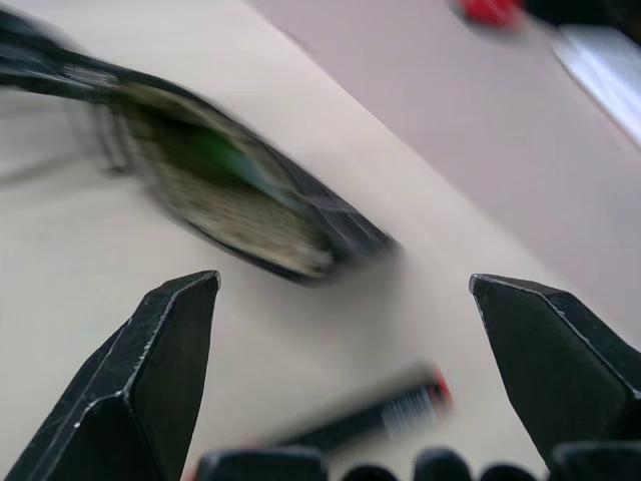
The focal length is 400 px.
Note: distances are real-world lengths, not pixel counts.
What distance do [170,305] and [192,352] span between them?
13 mm

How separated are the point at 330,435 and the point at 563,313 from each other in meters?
0.133

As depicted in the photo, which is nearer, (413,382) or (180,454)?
(180,454)

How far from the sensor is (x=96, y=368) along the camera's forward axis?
0.061 m

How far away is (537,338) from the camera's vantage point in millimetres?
76

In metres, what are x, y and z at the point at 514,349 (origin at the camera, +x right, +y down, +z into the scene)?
(0.042, 0.023, 0.084)

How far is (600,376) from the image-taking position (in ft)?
0.199

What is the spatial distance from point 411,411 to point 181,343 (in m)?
0.146

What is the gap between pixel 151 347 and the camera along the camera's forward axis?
64 millimetres

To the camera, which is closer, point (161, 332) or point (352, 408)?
point (161, 332)

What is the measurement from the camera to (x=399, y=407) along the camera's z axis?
7.36 inches

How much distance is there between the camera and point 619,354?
6.3 cm

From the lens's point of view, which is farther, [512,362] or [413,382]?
[413,382]

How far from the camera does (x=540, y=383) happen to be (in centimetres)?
7.4

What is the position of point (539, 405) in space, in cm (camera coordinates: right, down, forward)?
(4.3, 3.2, 7.5)

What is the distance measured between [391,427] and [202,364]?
0.127m

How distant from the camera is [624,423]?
59 mm
